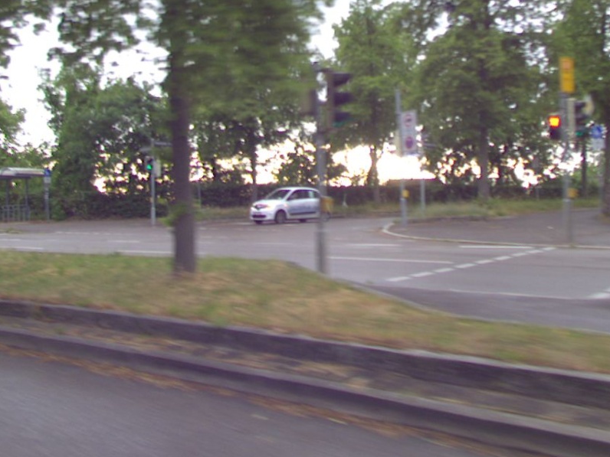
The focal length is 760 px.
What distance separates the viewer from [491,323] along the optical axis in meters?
7.82

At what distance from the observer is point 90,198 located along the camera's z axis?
39674 mm

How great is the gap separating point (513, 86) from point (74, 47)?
23.3m

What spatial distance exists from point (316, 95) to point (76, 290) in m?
4.74

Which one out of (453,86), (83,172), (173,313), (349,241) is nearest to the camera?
(173,313)

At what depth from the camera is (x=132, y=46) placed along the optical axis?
408 inches

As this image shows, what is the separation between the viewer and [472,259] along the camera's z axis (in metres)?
16.1

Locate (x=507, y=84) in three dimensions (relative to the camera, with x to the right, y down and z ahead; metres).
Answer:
(7.75, -5.39, 29.30)

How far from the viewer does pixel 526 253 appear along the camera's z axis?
1679 cm

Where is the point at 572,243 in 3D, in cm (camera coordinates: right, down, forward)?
(638, 32, 1851)

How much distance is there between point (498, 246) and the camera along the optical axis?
60.9 feet

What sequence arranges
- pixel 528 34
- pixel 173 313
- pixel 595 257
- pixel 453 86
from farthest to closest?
pixel 528 34 > pixel 453 86 > pixel 595 257 > pixel 173 313

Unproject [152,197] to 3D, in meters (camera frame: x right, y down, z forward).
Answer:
(-8.13, -1.58, 40.20)

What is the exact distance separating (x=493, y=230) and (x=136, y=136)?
21427 mm

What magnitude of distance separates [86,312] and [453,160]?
50017mm

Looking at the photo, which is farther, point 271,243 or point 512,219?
point 512,219

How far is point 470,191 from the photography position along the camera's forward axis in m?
49.3

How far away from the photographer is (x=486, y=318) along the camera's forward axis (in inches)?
318

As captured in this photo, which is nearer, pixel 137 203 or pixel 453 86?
pixel 453 86

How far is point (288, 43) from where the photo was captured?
8118mm

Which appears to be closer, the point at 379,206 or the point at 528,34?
the point at 528,34

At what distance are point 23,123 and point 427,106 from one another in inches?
1126

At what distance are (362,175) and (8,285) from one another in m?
43.9
